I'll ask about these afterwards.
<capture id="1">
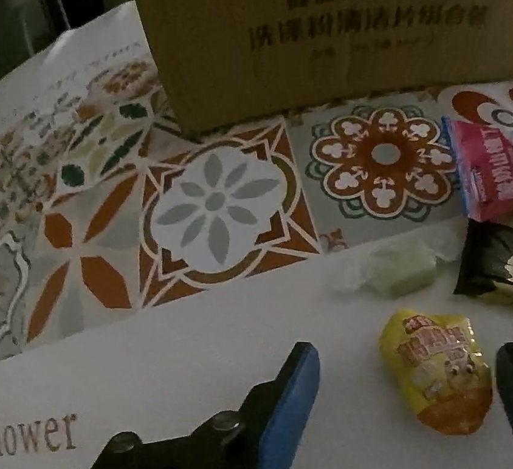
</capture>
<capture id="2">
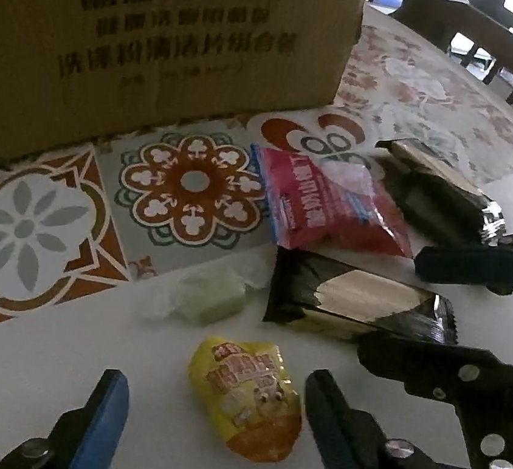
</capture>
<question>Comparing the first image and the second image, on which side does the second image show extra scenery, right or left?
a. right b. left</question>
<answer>a.</answer>
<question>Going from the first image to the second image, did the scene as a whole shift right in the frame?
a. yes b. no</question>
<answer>b.</answer>
